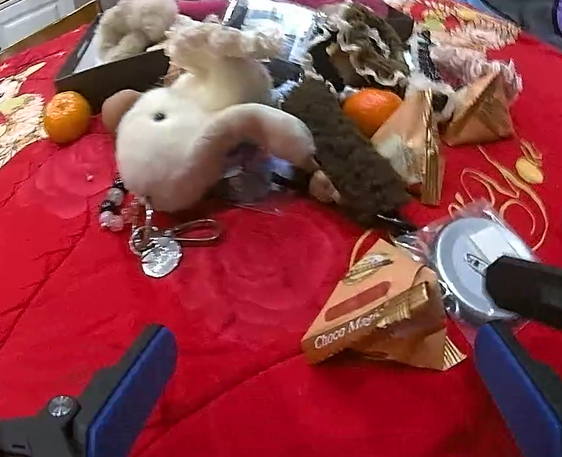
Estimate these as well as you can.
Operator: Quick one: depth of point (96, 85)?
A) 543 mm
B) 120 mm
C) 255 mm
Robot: C) 255 mm
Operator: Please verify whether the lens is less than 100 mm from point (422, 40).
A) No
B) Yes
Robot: A) No
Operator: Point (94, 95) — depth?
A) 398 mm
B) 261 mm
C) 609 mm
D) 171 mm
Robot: B) 261 mm
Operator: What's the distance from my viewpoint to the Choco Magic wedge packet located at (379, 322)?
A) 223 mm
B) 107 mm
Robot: B) 107 mm
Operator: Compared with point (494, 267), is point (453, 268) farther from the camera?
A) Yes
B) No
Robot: A) Yes
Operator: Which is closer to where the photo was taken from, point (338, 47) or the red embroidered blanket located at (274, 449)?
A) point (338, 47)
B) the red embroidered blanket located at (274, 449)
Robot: B) the red embroidered blanket located at (274, 449)
